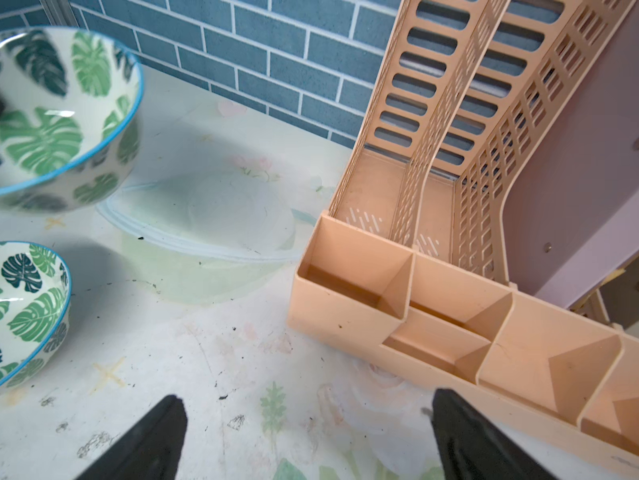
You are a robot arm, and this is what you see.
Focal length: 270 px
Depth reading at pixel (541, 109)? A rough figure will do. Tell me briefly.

Estimated at 30 centimetres.

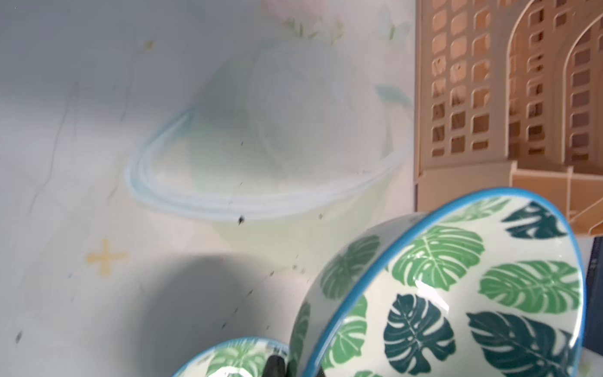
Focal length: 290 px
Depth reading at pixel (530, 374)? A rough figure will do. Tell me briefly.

Estimated at 13 centimetres.

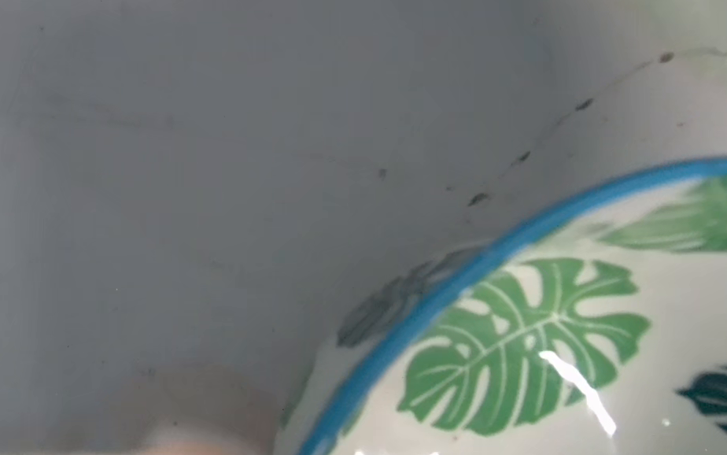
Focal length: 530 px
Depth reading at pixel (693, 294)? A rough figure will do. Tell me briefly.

Estimated at 13 centimetres.

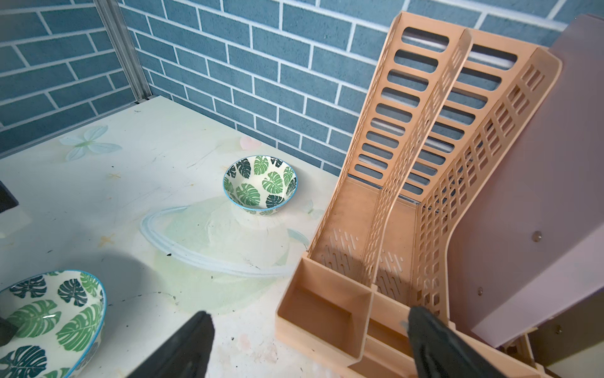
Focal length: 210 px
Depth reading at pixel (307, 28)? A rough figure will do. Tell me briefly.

Estimated at 35 centimetres.

